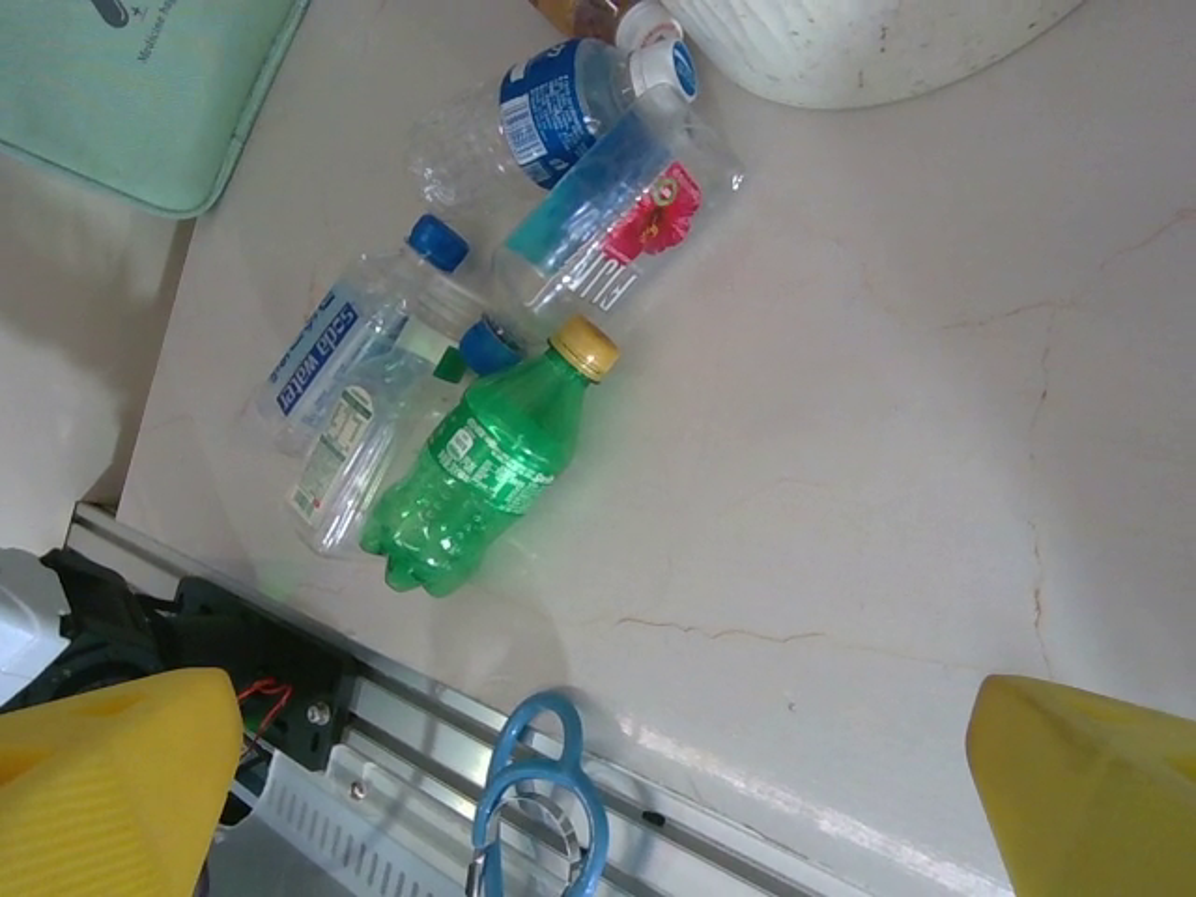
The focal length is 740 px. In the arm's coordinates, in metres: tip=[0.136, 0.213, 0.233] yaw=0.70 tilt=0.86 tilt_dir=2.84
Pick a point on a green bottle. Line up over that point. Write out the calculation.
Green bottle: pixel (477, 477)
Going straight down, the gripper lands at: (913, 652)
Gap right in the image ~ -0.169 m
Gap up in the image ~ 0.073 m
Image right, in the arm's axes = (cos(yaw), sin(yaw)) = (cos(0.70), sin(0.70)) = (0.765, 0.644)
Image up, in the arm's axes = (-sin(yaw), cos(yaw)) = (-0.644, 0.765)
Move = gap right * image right + gap up * image up = -0.169 * (0.765, 0.644) + 0.073 * (-0.644, 0.765) = (-0.176, -0.053) m
Goal = tip + move = (0.136, 0.213) + (-0.176, -0.053) = (-0.040, 0.160) m
Distance to move = sqrt((-0.176)**2 + (-0.053)**2) = 0.184 m
Lined up already (within 0.02 m)? 0.184 >= 0.02, so no
